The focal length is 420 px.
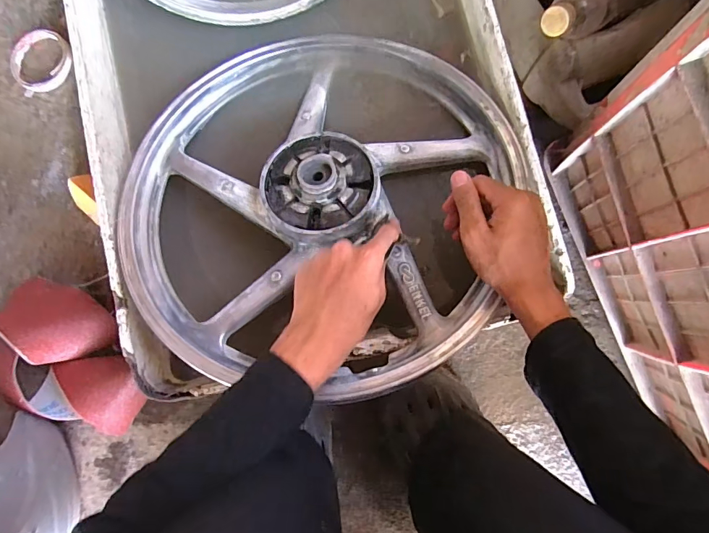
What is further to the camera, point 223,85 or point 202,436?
point 223,85

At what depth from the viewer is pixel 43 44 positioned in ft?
2.049

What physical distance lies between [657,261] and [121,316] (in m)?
0.534

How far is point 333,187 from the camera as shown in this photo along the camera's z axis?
433 millimetres

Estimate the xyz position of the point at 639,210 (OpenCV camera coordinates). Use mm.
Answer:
(270, -53, 400)

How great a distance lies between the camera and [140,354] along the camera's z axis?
1.482 feet

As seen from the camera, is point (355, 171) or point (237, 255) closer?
point (355, 171)

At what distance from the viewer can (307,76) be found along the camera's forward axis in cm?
54.6

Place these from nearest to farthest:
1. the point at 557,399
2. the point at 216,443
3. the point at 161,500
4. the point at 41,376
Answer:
the point at 161,500 → the point at 216,443 → the point at 557,399 → the point at 41,376

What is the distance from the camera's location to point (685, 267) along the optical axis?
360 mm

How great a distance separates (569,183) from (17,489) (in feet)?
2.351

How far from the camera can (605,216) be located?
466 millimetres

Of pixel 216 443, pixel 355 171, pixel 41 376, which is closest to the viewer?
pixel 216 443

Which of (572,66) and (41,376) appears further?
(41,376)

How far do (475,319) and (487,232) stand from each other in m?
0.085

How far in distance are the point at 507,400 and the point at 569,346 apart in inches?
9.33

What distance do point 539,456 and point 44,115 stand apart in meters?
0.823

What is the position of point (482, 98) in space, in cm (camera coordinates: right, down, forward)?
(14.8, -19.5, 48.8)

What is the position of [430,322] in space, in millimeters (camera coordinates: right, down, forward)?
(75, 55, 414)

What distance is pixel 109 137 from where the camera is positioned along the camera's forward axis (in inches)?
19.70

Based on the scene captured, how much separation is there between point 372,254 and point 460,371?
25.8 centimetres

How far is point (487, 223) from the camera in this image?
0.378 meters

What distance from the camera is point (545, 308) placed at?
34.6cm
